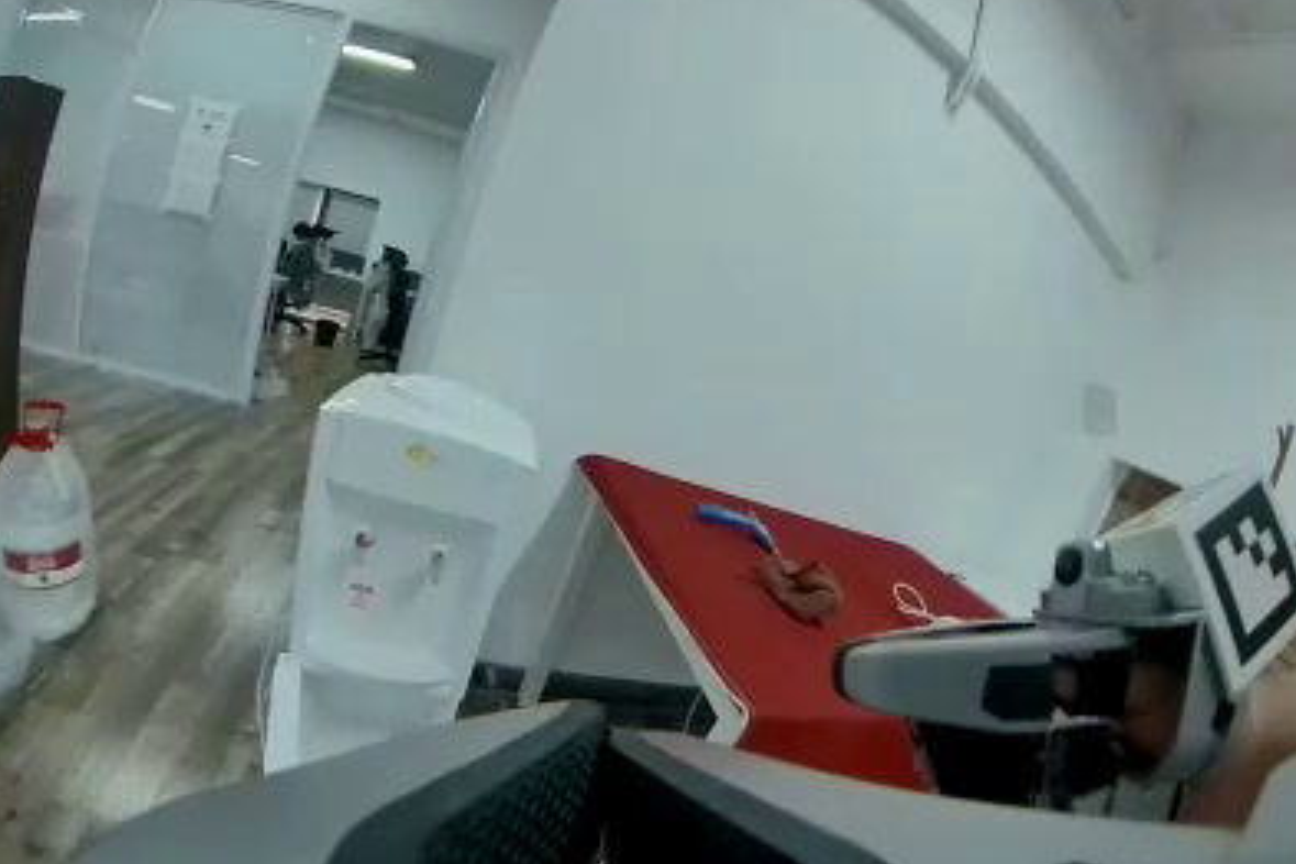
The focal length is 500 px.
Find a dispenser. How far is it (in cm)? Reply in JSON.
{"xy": [410, 549], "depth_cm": 70.4}
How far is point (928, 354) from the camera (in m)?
1.287
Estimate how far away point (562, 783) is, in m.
0.087
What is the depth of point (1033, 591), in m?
1.856
